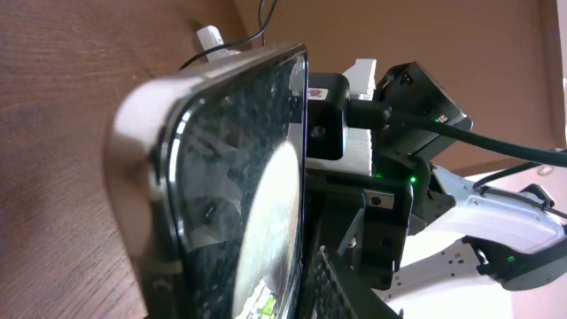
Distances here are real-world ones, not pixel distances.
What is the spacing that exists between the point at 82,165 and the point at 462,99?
918 mm

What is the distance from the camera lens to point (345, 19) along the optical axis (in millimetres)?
799

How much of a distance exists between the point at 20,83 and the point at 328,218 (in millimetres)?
239

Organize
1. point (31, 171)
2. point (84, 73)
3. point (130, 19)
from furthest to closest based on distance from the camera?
point (130, 19) → point (84, 73) → point (31, 171)

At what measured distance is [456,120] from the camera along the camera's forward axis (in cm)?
20.1

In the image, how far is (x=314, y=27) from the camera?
2.693 ft

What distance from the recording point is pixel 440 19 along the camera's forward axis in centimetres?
76.5

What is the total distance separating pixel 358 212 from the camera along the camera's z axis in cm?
15.6

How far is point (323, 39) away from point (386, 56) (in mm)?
186

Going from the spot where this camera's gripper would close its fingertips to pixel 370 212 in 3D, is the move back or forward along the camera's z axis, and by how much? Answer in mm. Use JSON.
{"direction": "forward", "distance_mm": 82}

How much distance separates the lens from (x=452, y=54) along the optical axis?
0.789 m

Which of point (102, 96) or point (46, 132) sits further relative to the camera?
point (102, 96)

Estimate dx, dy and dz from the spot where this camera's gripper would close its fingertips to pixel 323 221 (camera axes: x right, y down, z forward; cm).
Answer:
(2.2, -0.1, 6.0)

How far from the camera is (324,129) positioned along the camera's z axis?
15.0cm

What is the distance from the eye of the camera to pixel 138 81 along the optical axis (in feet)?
1.095

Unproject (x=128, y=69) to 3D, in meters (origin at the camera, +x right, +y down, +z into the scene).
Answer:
(-0.176, -0.102, 0.323)

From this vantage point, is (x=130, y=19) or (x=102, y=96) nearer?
(x=102, y=96)

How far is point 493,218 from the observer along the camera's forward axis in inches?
11.93

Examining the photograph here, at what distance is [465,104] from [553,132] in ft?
0.856

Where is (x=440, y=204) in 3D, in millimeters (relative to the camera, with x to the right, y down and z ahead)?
(147, 41, 268)

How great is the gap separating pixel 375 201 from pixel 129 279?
21.6 cm

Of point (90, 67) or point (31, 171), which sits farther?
point (90, 67)

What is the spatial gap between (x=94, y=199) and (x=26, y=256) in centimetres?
6.3

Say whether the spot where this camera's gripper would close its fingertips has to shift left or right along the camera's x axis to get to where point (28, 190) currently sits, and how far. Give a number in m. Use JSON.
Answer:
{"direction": "left", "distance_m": 0.172}

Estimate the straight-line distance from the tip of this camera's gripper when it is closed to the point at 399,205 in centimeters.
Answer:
10.4

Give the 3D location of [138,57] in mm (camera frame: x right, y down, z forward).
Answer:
(-177, -125, 347)

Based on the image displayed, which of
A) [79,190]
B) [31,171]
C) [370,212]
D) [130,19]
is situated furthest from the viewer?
[130,19]
